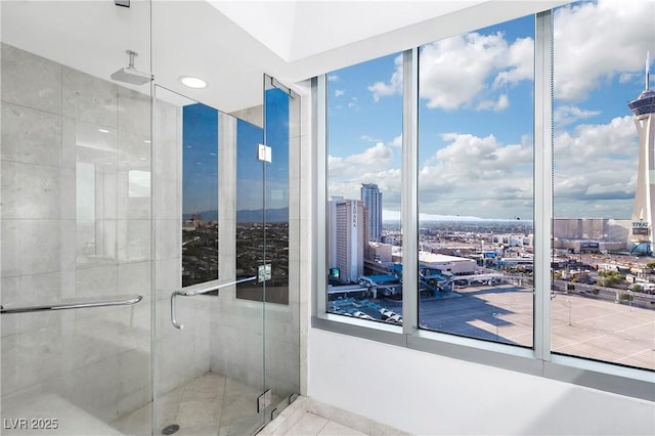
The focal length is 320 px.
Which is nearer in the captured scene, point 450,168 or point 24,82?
point 24,82

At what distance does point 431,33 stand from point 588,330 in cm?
164

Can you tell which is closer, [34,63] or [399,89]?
[34,63]

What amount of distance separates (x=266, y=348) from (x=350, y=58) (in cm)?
186

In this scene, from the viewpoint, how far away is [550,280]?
1626mm

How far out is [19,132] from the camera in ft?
4.50

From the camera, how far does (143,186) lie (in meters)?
1.71

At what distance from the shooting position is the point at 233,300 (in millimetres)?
1952

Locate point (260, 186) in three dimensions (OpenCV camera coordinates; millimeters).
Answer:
(-427, -199, 2037)

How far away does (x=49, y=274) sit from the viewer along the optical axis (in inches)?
59.2

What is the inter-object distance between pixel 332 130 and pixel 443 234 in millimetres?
1057

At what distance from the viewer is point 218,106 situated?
1.86m

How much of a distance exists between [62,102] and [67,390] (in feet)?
4.59

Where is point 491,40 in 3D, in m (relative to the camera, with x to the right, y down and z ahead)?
(0.91, -0.98, 1.77)

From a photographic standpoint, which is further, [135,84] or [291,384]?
[291,384]

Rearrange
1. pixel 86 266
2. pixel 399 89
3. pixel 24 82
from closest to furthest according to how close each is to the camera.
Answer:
1. pixel 24 82
2. pixel 86 266
3. pixel 399 89

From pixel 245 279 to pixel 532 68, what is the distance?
2.00m

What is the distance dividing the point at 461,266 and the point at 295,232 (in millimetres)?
1114

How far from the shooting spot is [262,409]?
2.02 m

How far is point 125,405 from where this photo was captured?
1.79m

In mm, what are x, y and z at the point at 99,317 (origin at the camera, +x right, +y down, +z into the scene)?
(-1223, 536, 1719)

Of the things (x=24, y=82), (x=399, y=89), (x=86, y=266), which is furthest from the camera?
(x=399, y=89)

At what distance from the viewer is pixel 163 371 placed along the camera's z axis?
1.69 m
